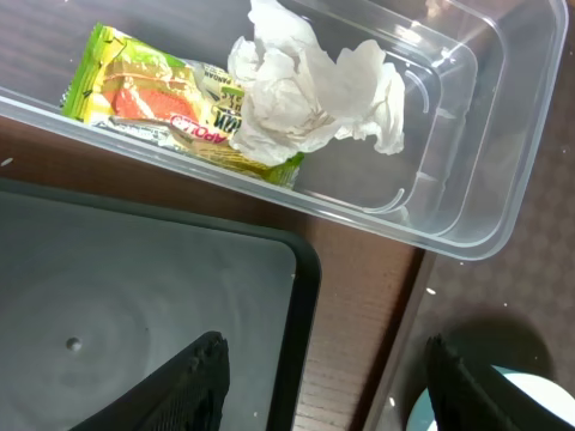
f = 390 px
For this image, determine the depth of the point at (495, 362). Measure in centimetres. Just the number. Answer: 26.5
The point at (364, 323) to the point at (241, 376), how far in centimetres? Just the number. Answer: 8.8
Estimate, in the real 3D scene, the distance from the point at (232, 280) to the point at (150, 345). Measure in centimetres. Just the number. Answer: 6.4
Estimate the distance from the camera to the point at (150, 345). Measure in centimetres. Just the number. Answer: 25.0
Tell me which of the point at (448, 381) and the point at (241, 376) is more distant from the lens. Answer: point at (241, 376)
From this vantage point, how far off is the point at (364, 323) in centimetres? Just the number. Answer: 26.0
